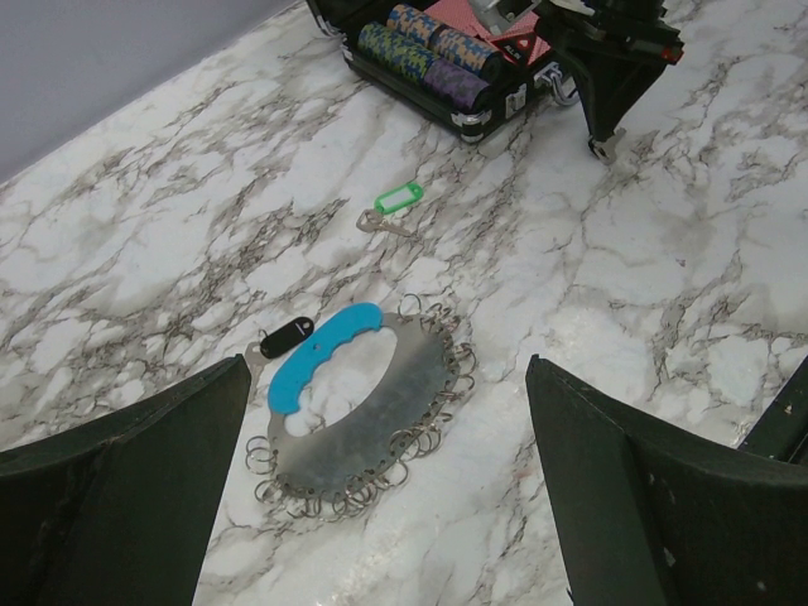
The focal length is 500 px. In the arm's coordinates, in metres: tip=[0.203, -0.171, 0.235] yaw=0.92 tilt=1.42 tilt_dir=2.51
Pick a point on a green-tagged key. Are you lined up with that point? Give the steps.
Green-tagged key: pixel (408, 195)
Spot straight below the gripper: (441, 501)
Error right in the picture: about -0.020 m
Error up in the picture: about 0.275 m
Picture right, in the arm's axes = (cos(yaw), sin(yaw)) = (cos(0.92), sin(0.92)) = (0.606, 0.796)
Picture up, in the arm's axes = (-sin(yaw), cos(yaw)) = (-0.796, 0.606)
Move = error right * picture right + error up * picture up = -0.020 * (0.606, 0.796) + 0.275 * (-0.796, 0.606) = (-0.231, 0.151) m
Target = tip + move = (0.203, -0.171) + (-0.231, 0.151) = (-0.028, -0.020) m
Distance to move = sqrt((-0.231)^2 + 0.151^2) = 0.276 m
Lined up (within 0.02 m)? 0.276 >= 0.02, so no
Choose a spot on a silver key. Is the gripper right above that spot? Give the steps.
Silver key: pixel (371, 221)
Spot straight below the gripper: (441, 501)
Error right in the picture: about -0.056 m
Error up in the picture: about 0.248 m
Picture right, in the arm's axes = (cos(yaw), sin(yaw)) = (cos(0.92), sin(0.92)) = (0.606, 0.796)
Picture up, in the arm's axes = (-sin(yaw), cos(yaw)) = (-0.796, 0.606)
Move = error right * picture right + error up * picture up = -0.056 * (0.606, 0.796) + 0.248 * (-0.796, 0.606) = (-0.231, 0.106) m
Target = tip + move = (0.203, -0.171) + (-0.231, 0.106) = (-0.028, -0.065) m
Distance to move = sqrt((-0.231)^2 + 0.106^2) = 0.254 m
Lined up (within 0.02 m)? 0.254 >= 0.02, so no
